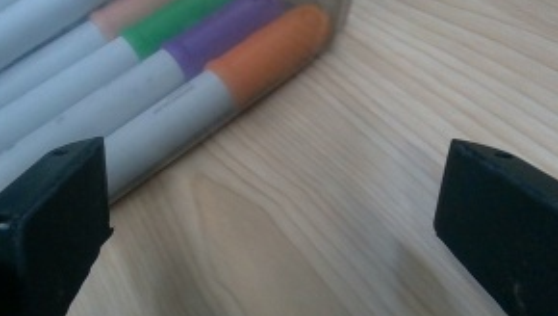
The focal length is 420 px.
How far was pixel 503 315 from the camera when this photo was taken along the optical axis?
0.353 feet

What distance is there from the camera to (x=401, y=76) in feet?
0.49

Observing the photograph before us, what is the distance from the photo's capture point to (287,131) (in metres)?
0.14

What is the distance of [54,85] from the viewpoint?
11.8 cm

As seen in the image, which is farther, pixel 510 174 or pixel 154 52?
pixel 154 52

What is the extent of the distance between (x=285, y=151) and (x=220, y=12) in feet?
0.19

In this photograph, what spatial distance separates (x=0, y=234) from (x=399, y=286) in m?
0.09

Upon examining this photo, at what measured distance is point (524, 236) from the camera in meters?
0.08

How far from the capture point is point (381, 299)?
109 millimetres

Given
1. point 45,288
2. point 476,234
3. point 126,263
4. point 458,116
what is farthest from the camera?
point 458,116

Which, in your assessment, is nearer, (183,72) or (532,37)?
(183,72)

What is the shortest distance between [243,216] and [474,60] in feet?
0.32

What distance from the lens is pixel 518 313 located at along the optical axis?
0.258 feet

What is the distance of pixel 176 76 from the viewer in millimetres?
125

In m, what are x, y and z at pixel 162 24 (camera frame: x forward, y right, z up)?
(0.139, -0.040, 0.046)

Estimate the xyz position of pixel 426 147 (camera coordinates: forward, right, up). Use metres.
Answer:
(0.134, 0.044, 0.003)

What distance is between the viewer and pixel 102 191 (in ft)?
0.29

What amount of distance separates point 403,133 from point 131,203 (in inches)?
3.44

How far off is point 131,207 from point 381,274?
0.07 m

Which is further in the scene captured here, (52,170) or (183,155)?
(183,155)

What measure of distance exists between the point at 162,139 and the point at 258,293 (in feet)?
0.16

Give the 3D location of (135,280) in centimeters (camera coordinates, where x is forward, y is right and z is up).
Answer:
(11.1, -3.9, -3.3)

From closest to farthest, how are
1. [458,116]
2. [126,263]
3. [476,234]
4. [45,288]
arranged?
[45,288], [476,234], [126,263], [458,116]
